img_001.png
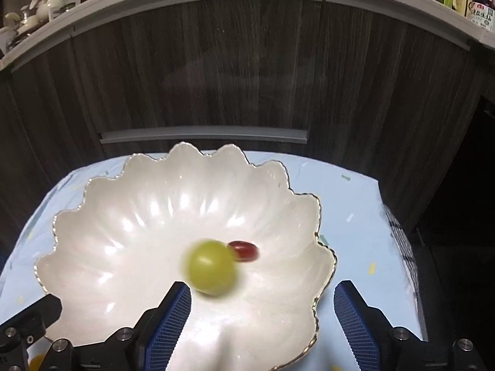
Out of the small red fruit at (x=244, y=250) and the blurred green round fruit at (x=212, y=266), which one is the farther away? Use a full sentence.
Of the small red fruit at (x=244, y=250) and the blurred green round fruit at (x=212, y=266), the one sitting further away is the small red fruit.
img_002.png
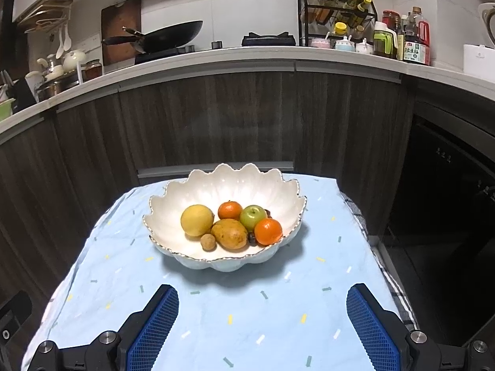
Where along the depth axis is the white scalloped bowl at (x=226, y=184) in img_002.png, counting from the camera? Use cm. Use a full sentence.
The distance from the camera to the white scalloped bowl at (x=226, y=184) in img_002.png is 52.5 cm.
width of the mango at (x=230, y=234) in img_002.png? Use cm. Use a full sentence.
To grasp the mango at (x=230, y=234) in img_002.png, the gripper must open about 6.5 cm.
